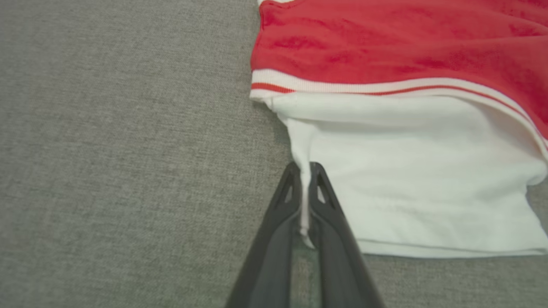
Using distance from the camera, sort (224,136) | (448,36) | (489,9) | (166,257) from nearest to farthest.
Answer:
(166,257) → (224,136) → (448,36) → (489,9)

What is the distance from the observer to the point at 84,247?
0.10 meters

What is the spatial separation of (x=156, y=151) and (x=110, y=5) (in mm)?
124

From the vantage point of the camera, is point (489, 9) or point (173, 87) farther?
point (489, 9)

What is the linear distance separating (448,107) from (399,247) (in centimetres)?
6.9

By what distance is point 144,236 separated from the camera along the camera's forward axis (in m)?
0.11

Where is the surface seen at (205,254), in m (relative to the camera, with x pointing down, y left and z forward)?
(0.040, 0.027, 0.104)

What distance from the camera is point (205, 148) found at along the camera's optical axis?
0.410 feet

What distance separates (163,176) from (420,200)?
0.380 ft

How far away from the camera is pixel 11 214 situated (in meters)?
0.11

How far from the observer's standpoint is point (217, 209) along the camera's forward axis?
0.11 m

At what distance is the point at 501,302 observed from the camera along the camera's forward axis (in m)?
0.10

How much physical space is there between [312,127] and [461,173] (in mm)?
74

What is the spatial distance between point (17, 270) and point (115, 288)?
4.0cm

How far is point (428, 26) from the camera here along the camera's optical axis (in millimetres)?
158

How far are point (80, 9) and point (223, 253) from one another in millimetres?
184

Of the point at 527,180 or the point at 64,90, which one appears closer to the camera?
the point at 527,180

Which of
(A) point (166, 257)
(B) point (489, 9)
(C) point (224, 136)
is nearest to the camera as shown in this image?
(A) point (166, 257)

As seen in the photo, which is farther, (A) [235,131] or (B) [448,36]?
(B) [448,36]

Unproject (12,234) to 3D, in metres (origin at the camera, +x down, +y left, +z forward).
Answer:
(0.033, 0.106, 0.107)

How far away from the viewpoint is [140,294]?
0.324ft

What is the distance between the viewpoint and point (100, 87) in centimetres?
14.0

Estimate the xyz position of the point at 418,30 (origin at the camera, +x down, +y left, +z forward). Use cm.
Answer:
(-8.0, -9.3, 15.6)
